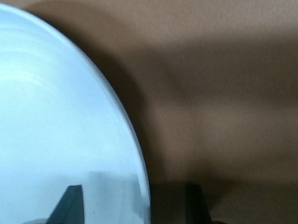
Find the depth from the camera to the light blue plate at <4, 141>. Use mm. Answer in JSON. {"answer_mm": 214}
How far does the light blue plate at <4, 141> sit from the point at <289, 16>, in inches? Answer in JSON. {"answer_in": 7.3}
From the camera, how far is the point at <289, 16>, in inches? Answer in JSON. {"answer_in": 4.9}
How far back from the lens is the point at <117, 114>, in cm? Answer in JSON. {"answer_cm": 15.3}
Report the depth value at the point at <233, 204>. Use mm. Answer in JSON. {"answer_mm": 157}
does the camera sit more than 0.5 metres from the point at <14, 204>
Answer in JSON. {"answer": false}
